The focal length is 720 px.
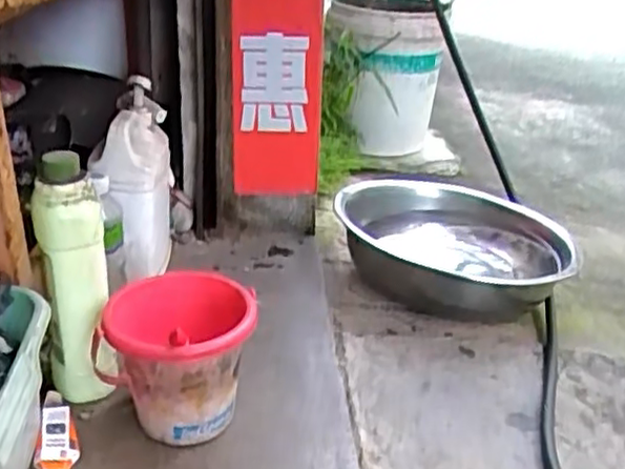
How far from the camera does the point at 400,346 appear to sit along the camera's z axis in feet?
3.08

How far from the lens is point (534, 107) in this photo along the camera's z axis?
2.74 meters

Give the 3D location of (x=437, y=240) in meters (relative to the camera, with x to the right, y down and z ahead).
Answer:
(0.202, 0.009, 1.182)

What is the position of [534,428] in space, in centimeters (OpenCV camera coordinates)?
(24.4, 21.4, 81.2)

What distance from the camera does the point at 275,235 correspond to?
1.17 meters

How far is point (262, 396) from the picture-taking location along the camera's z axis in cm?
78.6

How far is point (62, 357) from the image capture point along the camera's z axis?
75.7 centimetres

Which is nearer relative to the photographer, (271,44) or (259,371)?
(259,371)

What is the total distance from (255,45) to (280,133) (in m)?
0.14

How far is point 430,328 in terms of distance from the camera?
0.98 meters

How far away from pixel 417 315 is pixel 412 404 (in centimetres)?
21.9

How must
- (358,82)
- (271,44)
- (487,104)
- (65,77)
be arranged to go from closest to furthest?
1. (271,44)
2. (65,77)
3. (358,82)
4. (487,104)

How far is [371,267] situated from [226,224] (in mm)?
264

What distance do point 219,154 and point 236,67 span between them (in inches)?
5.57

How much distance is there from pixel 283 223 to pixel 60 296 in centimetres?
49.7

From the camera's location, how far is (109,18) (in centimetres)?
122.5

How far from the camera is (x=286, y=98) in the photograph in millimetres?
1116

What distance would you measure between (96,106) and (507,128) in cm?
190.2

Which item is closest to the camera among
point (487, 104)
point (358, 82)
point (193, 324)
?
point (193, 324)

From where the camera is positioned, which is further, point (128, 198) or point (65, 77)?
point (65, 77)

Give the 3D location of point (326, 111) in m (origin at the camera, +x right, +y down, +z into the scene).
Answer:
(0.030, -0.270, 1.596)

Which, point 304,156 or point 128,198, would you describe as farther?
point 304,156

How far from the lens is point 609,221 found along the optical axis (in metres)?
1.69
